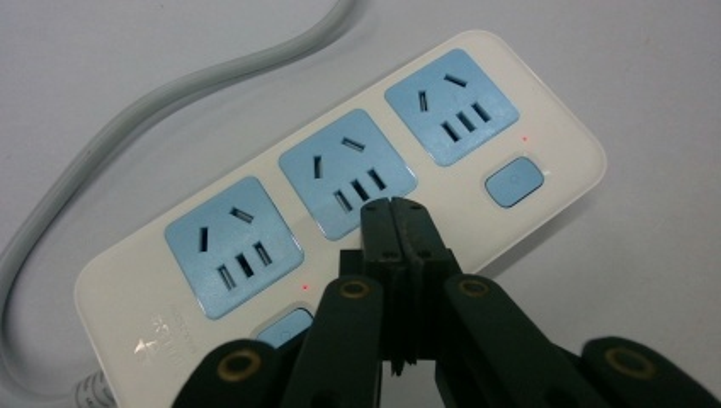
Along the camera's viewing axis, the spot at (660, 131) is 153 mm out.
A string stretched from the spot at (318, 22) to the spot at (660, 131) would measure 155 mm.
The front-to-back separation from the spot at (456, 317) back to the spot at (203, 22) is 112 mm.
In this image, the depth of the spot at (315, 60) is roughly 168 mm.
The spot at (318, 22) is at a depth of 171 mm.
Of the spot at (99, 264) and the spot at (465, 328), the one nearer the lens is the spot at (465, 328).
